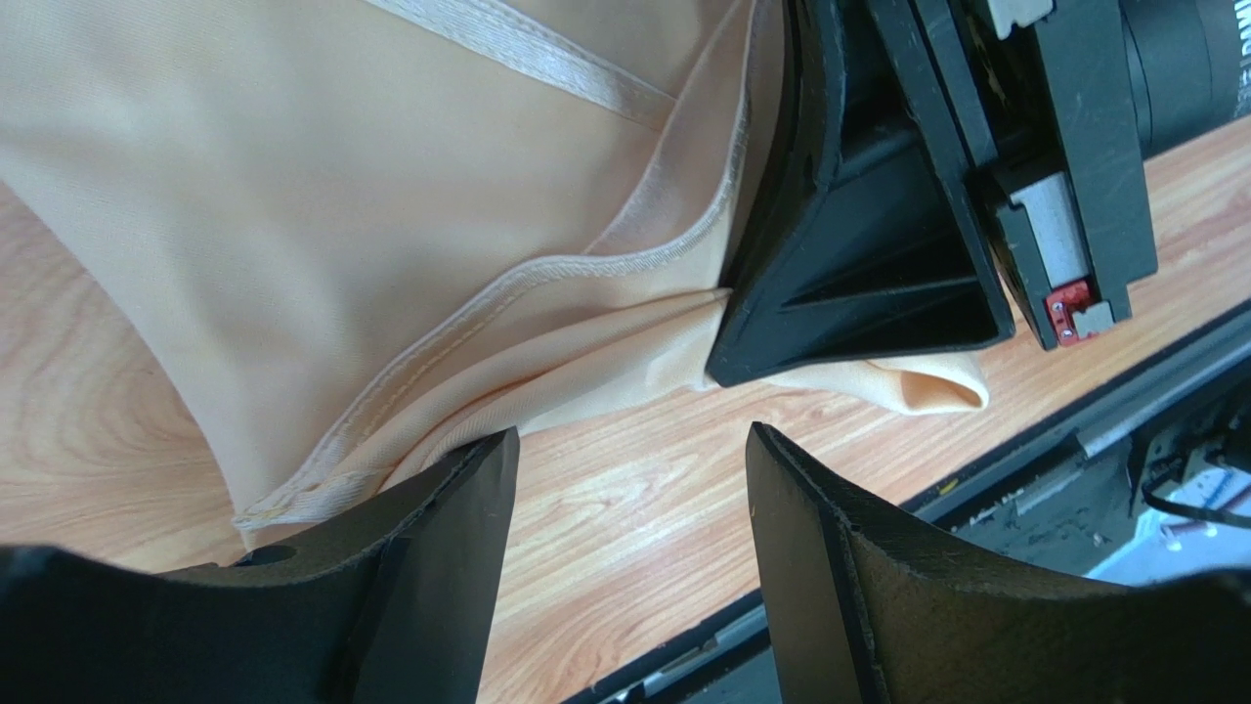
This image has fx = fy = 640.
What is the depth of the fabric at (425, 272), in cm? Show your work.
Real size: about 13.9 cm
Edges: (91, 272), (720, 272)
Size in the image = 720 - 91 = 629 px
Distance from the camera = focal length * real size / size in the image = 640 * 13.9 / 629 = 14.1 cm
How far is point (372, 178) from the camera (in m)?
0.139
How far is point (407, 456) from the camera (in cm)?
15.4
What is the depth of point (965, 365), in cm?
19.2
